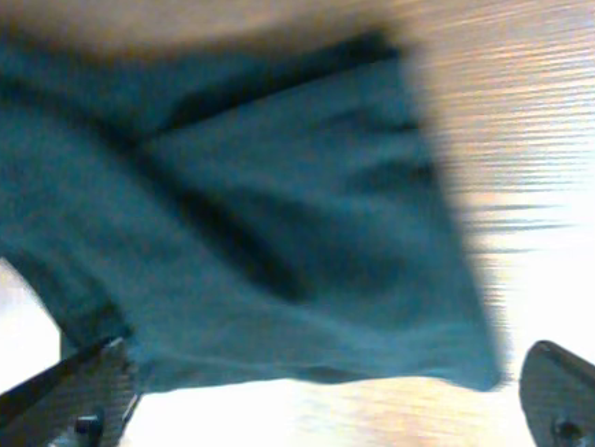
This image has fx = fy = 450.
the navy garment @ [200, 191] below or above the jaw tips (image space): above
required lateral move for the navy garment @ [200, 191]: left
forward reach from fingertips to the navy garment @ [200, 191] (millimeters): 124
